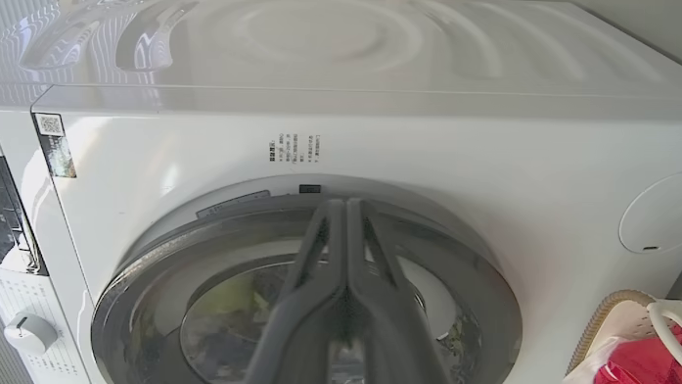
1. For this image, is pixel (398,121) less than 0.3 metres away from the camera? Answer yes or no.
no
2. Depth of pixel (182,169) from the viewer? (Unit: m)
Roughly 0.387 metres.
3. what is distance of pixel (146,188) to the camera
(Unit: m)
I'd say 0.394 metres.
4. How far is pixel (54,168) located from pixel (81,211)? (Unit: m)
They're about 0.044 metres apart.
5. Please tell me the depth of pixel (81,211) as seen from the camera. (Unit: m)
0.406 metres, roughly.
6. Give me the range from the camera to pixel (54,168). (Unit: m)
0.383 metres, roughly.
